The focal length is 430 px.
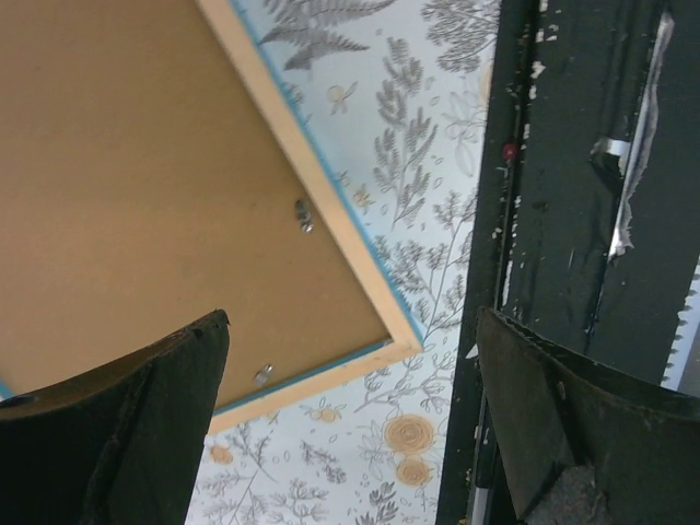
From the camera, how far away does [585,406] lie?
0.256 feet

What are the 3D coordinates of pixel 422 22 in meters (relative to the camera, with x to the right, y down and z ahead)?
(0.036, -0.132, 0.233)

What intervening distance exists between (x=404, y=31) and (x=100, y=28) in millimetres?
176

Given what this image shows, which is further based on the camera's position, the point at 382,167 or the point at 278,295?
the point at 278,295

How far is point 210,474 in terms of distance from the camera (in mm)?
375

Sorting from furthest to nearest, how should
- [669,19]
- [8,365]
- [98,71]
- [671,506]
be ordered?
[8,365]
[98,71]
[669,19]
[671,506]

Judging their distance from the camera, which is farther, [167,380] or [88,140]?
[88,140]

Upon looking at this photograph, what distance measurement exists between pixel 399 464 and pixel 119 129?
1.054ft

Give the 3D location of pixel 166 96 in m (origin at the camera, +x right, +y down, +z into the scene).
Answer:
(-0.115, -0.101, 0.258)

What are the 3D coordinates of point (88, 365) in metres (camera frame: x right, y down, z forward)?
(-0.216, 0.082, 0.341)

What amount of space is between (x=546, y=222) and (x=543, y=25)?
110mm

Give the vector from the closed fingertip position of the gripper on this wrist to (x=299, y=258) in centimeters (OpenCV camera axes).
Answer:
(-3.6, -2.3, 13.7)

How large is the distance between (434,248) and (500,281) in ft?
0.166

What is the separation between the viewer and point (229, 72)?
251 mm

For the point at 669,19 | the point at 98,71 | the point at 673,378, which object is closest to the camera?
the point at 669,19

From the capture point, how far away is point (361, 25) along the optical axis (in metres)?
0.236

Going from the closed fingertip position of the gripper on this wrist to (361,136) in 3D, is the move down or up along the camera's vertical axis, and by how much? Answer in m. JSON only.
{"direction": "up", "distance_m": 0.096}

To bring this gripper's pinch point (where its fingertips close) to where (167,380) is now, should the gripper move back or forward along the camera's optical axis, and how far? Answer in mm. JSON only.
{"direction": "back", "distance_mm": 49}

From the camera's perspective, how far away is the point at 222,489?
38.1 cm

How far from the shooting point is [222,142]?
0.265 metres

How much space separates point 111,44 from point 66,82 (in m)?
0.039

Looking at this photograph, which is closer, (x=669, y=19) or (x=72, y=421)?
(x=72, y=421)

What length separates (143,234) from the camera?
29.4 centimetres

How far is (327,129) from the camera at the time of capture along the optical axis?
0.259 meters

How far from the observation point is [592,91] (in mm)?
236

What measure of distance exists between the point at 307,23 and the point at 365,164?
85mm

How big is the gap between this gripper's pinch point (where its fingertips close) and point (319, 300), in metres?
0.148
